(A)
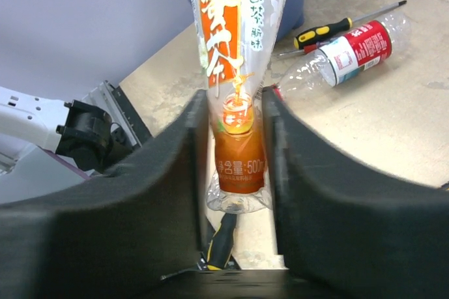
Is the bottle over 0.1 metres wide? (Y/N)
N.

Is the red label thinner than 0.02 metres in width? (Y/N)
N.

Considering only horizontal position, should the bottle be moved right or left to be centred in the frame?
Left.

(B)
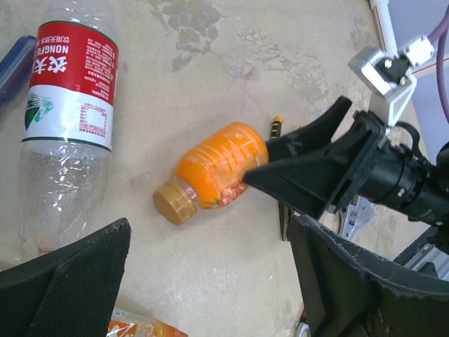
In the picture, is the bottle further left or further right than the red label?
Right.

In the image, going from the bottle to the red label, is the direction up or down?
Up.

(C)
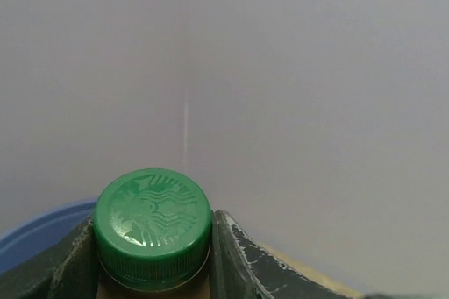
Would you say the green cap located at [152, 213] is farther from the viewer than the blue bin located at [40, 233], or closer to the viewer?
Closer.

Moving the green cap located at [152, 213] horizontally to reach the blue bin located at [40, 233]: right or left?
Left.

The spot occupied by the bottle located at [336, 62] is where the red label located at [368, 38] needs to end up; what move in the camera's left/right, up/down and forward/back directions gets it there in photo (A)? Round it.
0.04 metres to the left; 0.03 metres down; 0.01 metres forward.

